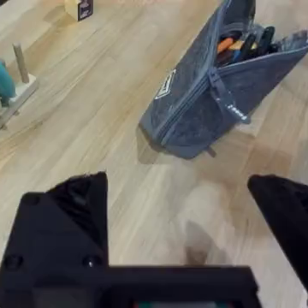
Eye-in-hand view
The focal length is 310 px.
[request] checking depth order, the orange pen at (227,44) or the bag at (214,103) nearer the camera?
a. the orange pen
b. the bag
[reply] b. the bag
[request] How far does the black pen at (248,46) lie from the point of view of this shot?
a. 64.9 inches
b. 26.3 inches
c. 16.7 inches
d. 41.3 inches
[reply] c. 16.7 inches
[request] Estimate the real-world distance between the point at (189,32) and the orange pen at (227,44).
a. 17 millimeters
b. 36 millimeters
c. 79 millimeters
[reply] c. 79 millimeters
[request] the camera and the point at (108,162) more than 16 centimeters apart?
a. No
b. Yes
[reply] b. Yes
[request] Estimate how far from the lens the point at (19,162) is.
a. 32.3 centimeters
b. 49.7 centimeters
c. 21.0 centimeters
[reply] a. 32.3 centimeters
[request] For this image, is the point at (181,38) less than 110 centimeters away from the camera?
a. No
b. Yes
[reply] b. Yes
